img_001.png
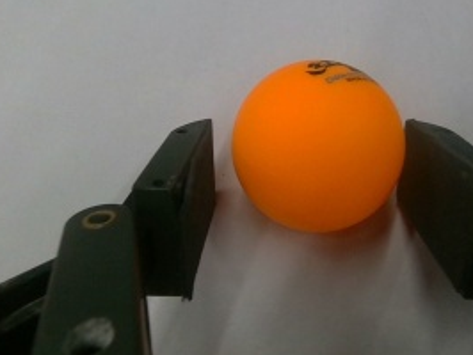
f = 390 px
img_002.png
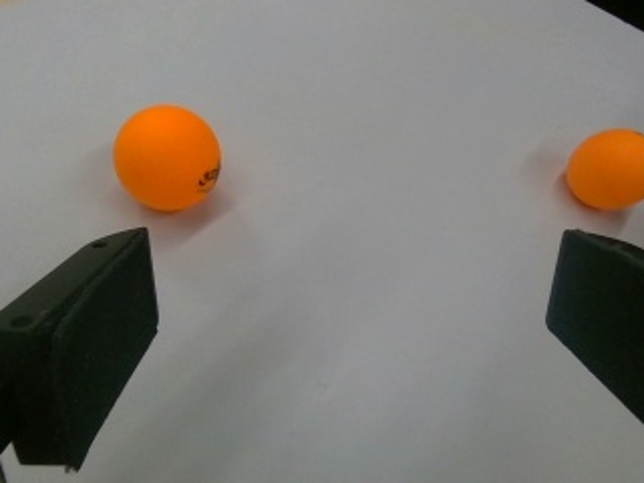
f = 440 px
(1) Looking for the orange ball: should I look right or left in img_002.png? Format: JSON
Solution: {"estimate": "left"}
